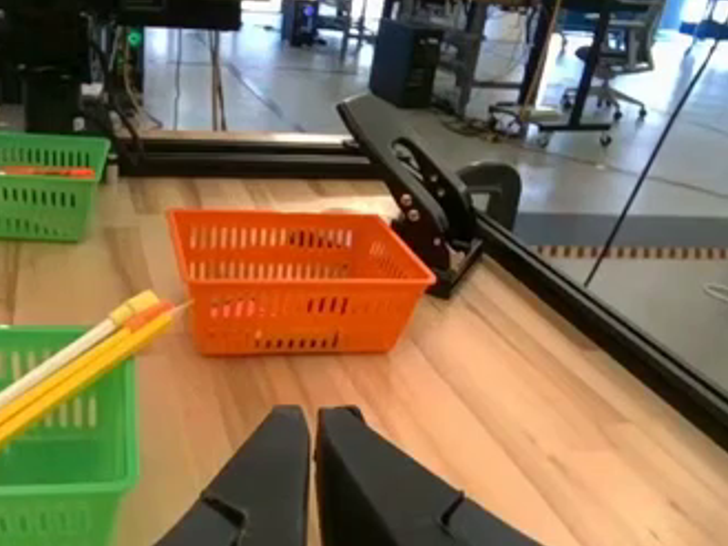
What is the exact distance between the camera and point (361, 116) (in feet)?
1.857

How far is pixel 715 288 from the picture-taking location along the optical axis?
3051 mm

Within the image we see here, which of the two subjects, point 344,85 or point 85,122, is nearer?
point 85,122

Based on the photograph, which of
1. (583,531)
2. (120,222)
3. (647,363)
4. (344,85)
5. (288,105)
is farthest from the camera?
(344,85)

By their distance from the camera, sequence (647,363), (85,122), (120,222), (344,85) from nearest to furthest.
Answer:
1. (647,363)
2. (120,222)
3. (85,122)
4. (344,85)

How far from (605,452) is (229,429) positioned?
0.205 metres

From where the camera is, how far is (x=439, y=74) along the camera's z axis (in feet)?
16.015

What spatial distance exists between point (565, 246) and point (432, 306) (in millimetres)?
2723

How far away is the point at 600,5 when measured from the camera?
4347 mm

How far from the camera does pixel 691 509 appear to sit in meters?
0.376

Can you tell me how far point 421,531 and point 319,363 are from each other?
1.222 ft

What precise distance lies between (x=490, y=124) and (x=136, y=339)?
458.7cm

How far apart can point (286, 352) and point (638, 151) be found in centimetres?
472.1

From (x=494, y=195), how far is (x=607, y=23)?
4.154 meters

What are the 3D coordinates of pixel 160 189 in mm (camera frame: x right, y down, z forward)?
(-196, -81, 674)

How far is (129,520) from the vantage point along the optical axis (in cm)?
29.4

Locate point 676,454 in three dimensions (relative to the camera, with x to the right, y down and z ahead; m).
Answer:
(0.169, 0.100, 0.418)

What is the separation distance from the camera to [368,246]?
1.701 feet

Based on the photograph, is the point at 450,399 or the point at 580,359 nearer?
the point at 450,399

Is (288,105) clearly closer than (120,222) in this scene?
No

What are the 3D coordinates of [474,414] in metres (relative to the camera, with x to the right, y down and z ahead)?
(0.061, 0.081, 0.418)

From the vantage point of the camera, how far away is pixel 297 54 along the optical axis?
4.962 meters

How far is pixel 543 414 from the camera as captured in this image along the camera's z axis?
1.412 ft
